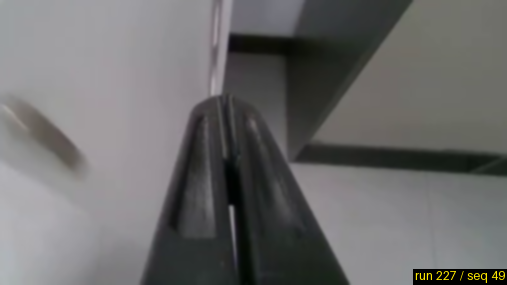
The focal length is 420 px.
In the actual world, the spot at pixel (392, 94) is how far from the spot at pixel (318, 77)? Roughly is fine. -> 15 centimetres.
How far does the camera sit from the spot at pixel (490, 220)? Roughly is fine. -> 104 centimetres.
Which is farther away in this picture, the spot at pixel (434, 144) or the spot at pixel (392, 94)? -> The spot at pixel (434, 144).
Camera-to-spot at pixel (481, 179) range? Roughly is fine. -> 106 centimetres.
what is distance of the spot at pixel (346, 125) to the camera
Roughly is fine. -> 79 centimetres.
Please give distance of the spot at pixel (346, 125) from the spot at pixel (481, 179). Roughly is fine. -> 46 centimetres.
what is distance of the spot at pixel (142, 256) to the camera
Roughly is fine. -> 93 centimetres.
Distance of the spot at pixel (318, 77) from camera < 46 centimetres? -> No.
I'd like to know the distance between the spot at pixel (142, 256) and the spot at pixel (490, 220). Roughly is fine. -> 81 centimetres.
